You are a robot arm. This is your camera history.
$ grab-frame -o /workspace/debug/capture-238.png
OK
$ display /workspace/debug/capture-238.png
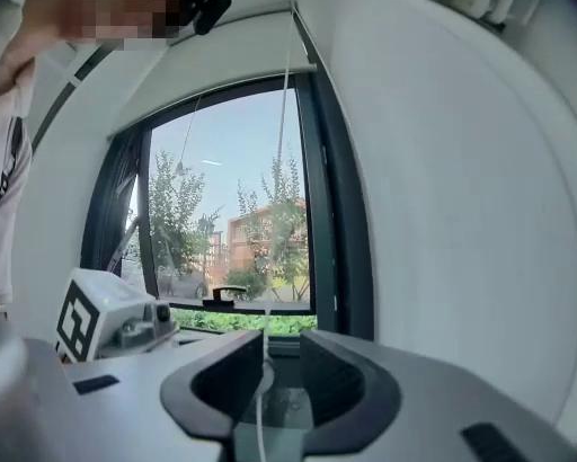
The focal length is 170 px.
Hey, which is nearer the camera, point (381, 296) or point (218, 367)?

Point (218, 367), it seems.

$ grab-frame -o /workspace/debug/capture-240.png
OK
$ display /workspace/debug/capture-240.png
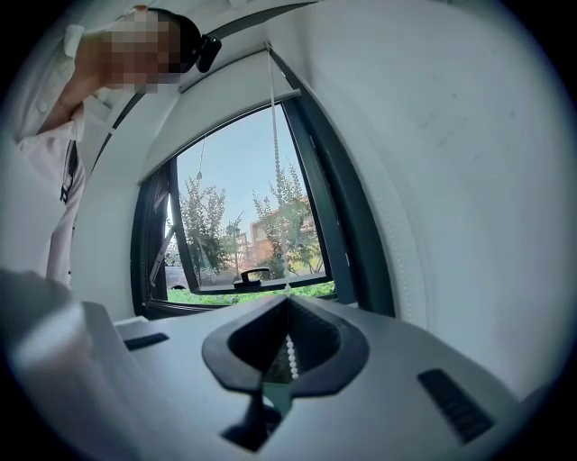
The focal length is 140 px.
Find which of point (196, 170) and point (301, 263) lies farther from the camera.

That would be point (196, 170).

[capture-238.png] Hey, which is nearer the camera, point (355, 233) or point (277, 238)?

Point (355, 233), it seems.

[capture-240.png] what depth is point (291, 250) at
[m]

Approximately 0.482 m.

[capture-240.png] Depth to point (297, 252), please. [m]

I'd estimate 0.479 m.

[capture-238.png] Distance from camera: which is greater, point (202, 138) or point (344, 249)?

The more distant is point (202, 138).

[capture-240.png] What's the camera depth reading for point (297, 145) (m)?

Close to 0.297 m.

